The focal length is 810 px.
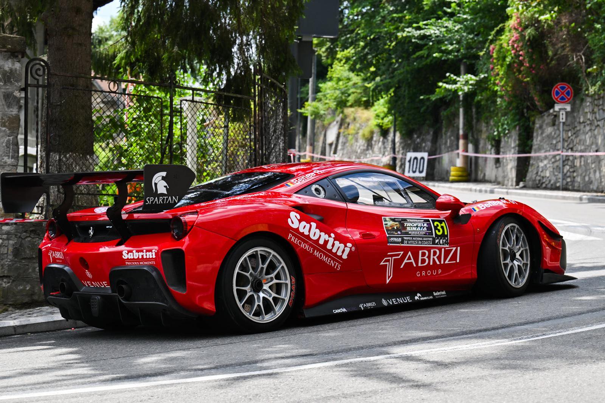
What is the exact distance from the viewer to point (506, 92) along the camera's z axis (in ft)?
89.8

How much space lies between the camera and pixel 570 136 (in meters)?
24.7

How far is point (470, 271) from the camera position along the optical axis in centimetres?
705

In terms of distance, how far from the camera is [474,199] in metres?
21.5

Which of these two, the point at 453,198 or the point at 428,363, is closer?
the point at 428,363

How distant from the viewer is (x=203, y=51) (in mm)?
10953

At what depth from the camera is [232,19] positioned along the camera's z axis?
35.6ft

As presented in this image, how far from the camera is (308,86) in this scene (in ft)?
217

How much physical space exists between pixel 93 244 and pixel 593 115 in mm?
20005

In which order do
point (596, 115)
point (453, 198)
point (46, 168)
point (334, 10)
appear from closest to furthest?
1. point (453, 198)
2. point (46, 168)
3. point (334, 10)
4. point (596, 115)

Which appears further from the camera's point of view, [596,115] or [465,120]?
[465,120]

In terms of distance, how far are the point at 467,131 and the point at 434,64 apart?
166 inches

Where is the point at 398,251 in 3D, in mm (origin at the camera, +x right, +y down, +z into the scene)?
(771, 400, 6516)

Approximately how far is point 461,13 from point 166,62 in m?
22.1

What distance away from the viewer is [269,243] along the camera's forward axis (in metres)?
5.81

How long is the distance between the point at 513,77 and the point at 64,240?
22.5m

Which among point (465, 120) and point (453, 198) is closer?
point (453, 198)

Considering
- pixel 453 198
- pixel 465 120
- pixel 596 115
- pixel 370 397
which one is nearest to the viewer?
pixel 370 397

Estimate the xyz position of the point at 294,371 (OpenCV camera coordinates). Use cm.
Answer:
(-5, 95, 455)

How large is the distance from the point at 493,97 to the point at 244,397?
2856 cm

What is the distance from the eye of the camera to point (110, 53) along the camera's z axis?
12.1 meters

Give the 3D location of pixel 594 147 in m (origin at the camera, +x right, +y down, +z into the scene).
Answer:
(8.25, -1.52, 22.86)

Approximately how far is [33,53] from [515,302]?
25.3 ft
